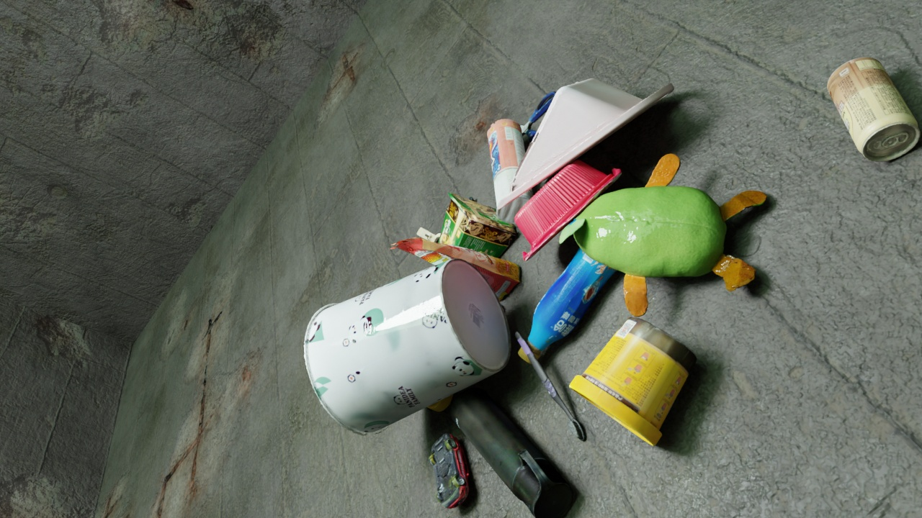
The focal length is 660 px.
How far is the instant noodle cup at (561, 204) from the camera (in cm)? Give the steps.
Edges: (522, 258), (620, 169)
Actual size across the view ≈ 19.9 cm
Size in pixels = √((620 − 522)² + (258 − 169)²) = 132 px
Depth = focal length × actual size / size in pixels = 660 × 19.9 / 132 = 99.5 cm
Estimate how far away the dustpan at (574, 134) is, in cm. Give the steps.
Edges: (498, 205), (672, 85)
Actual size across the view ≈ 33.0 cm
Size in pixels = √((672 − 498)² + (205 − 85)²) = 211 px
Depth = focal length × actual size / size in pixels = 660 × 33.0 / 211 = 103.2 cm
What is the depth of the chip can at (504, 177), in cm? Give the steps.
Edges: (500, 119), (513, 222)
Actual size across the view ≈ 19.5 cm
Size in pixels = √((513 − 500)² + (222 − 119)²) = 104 px
Depth = focal length × actual size / size in pixels = 660 × 19.5 / 104 = 123.8 cm
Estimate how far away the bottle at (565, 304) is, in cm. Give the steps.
Edges: (603, 264), (534, 355)
Actual size across the view ≈ 16.7 cm
Size in pixels = √((603 − 534)² + (355 − 264)²) = 114 px
Depth = focal length × actual size / size in pixels = 660 × 16.7 / 114 = 96.7 cm
